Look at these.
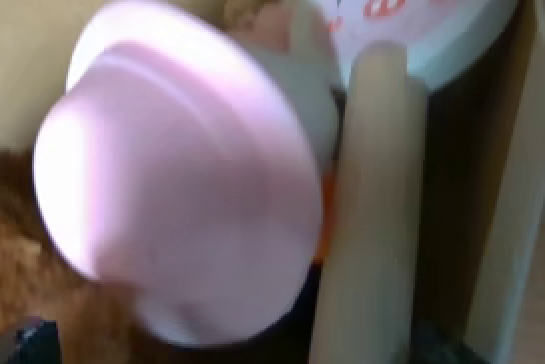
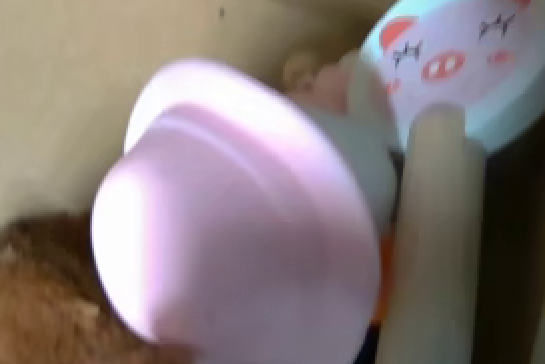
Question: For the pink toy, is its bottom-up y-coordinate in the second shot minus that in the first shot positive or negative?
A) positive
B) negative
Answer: B

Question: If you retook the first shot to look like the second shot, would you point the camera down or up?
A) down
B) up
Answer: B

